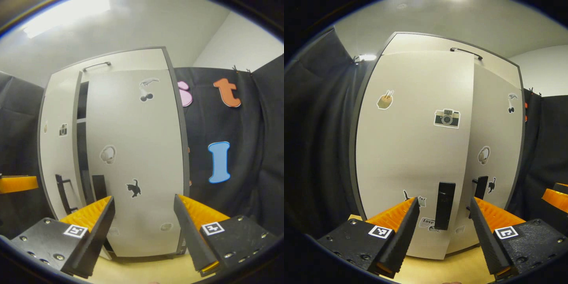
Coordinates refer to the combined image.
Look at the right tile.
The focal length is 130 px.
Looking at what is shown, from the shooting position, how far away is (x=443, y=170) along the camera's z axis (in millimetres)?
226

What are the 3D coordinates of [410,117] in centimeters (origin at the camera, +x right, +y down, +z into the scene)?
(-3.0, -5.1, 22.8)

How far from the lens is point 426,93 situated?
0.737 feet

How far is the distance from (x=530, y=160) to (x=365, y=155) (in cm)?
88.4

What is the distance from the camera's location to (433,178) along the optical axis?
0.227m

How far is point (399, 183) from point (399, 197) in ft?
0.121

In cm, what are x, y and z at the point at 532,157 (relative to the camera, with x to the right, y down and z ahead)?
(69.3, 12.2, 60.4)

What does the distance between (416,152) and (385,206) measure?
0.532 ft

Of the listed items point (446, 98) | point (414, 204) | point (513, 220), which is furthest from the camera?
point (446, 98)

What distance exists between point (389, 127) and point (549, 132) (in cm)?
88.9

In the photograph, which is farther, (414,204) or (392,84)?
(392,84)

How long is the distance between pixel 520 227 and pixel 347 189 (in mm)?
962

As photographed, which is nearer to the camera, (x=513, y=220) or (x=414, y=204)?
(x=513, y=220)

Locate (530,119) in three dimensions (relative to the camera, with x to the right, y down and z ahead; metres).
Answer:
(0.680, -0.179, 0.602)

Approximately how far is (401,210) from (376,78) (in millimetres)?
281

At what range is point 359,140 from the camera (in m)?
0.238

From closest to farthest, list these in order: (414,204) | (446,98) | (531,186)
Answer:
(414,204)
(446,98)
(531,186)

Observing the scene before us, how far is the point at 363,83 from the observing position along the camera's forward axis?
239mm

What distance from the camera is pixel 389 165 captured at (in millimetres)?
234

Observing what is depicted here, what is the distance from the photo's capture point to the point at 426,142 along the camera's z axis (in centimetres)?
22.6

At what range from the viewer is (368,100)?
9.26 inches

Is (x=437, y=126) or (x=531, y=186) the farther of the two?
(x=531, y=186)

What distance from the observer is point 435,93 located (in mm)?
223
